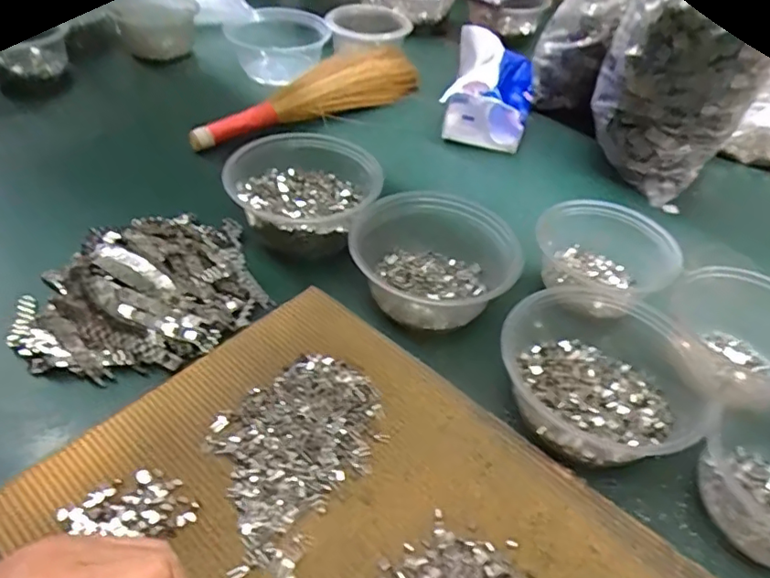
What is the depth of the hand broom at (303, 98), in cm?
67.8
